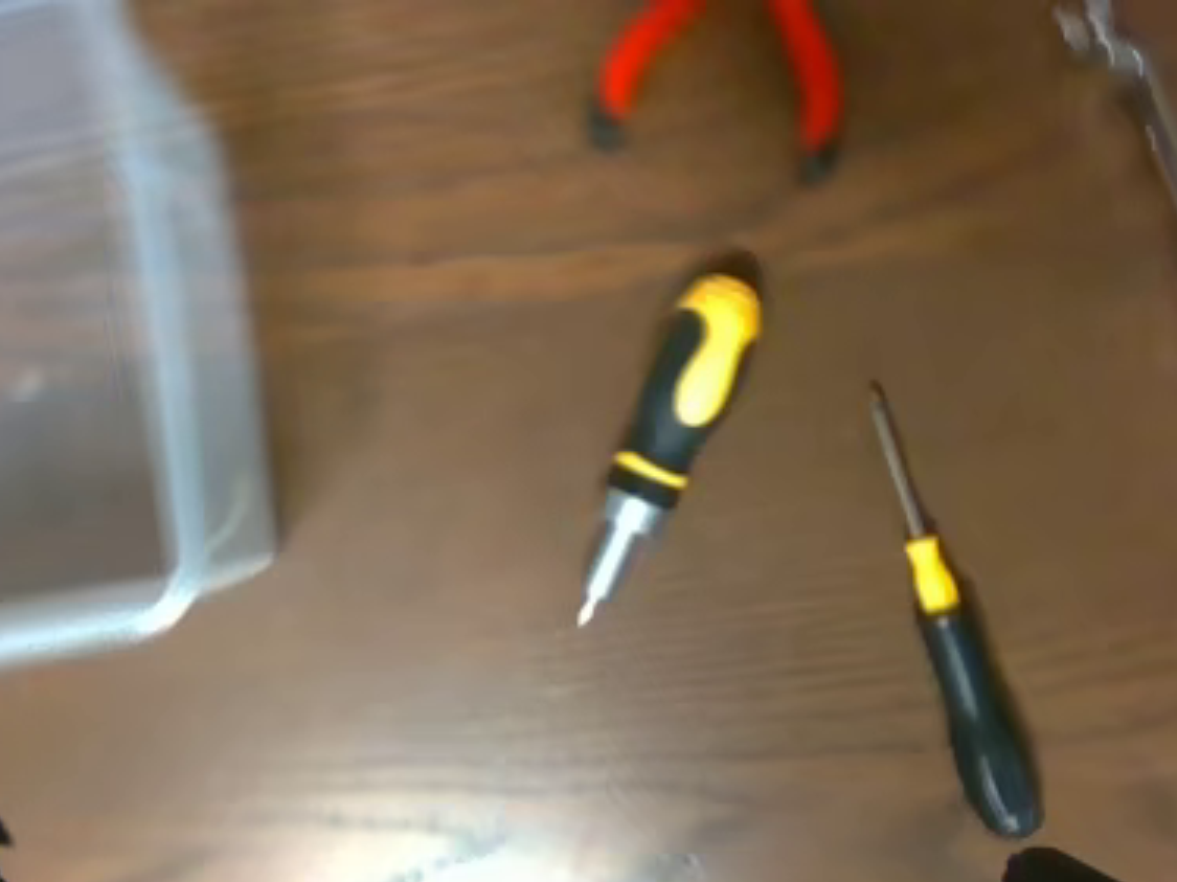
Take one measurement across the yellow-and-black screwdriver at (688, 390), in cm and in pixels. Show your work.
True size ≈ 12.6 cm
Edges: (607, 600), (742, 252)
Size in pixels = √((742 − 607)² + (600 − 252)²) = 373 px
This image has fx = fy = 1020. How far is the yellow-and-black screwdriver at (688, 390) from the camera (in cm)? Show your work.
Depth = focal length × true size / size in pixels = 1020 × 12.6 / 373 = 34.5 cm
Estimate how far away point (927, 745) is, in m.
0.34
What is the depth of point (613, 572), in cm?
35.0
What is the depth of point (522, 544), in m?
0.35
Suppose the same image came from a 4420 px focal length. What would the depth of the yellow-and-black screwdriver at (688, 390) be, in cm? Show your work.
Depth = focal length × true size / size in pixels = 4420 × 12.6 / 373 = 149.3 cm
